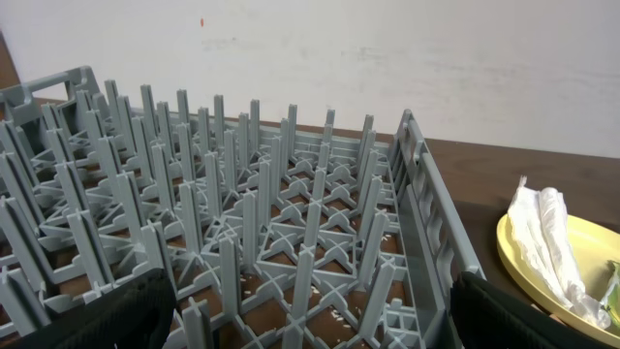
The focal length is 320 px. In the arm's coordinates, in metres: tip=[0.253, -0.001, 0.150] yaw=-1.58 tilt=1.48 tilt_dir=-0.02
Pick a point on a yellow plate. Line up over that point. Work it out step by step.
Yellow plate: pixel (595, 241)
Going straight down, the gripper lands: below the picture
Gap right in the picture ≈ 0.360 m
Gap up in the picture ≈ 0.215 m
Picture right, in the arm's axes = (cos(yaw), sin(yaw)) = (cos(-1.58), sin(-1.58)) = (-0.009, -1.000)
Picture up, in the arm's axes = (-sin(yaw), cos(yaw)) = (1.000, -0.009)
Move = gap right × picture right + gap up × picture up = 0.360 × (-0.009, -1.000) + 0.215 × (1.000, -0.009) = (0.212, -0.362) m
Goal = tip + move = (0.253, -0.001) + (0.212, -0.362) = (0.465, -0.363) m
Distance to move = √(0.212² + (-0.362)²) = 0.420 m
Lined up before moving (within 0.02 m)? 0.420 ≥ 0.02, so no
